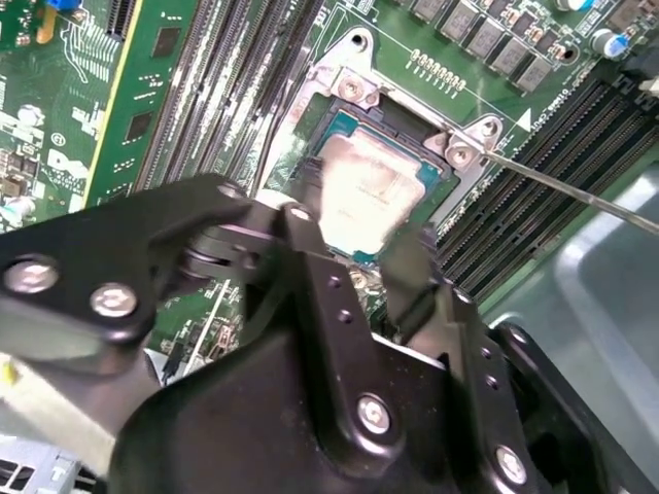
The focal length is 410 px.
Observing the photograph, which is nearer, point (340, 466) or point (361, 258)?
point (340, 466)

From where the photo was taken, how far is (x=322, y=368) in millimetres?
67

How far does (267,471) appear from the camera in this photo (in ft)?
0.18

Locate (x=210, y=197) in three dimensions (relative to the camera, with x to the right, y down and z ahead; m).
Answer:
(-0.029, -0.012, 0.100)

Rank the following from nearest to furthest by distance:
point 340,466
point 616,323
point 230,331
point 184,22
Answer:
point 340,466
point 184,22
point 616,323
point 230,331

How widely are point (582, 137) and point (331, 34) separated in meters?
0.10

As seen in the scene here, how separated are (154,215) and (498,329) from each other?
94 millimetres

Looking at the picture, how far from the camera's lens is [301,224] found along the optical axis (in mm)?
105

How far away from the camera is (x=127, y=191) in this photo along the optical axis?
15.7 centimetres

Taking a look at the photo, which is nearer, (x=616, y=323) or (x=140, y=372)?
(x=140, y=372)

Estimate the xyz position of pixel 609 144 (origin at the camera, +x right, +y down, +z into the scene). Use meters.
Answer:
(0.102, -0.036, 0.146)

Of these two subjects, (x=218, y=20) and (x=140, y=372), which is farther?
(x=218, y=20)

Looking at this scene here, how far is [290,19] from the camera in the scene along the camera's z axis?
128 millimetres

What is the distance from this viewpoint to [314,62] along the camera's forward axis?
0.14m

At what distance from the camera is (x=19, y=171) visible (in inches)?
6.50

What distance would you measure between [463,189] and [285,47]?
8.4cm

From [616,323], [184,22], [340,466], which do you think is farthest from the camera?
[616,323]

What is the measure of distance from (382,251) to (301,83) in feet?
0.25

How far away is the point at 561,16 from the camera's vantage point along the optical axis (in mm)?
126

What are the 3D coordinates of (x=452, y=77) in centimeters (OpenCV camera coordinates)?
(4.2, -5.7, 13.8)

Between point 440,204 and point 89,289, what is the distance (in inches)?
5.28

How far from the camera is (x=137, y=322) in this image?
0.205 ft

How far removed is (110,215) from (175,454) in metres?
0.05
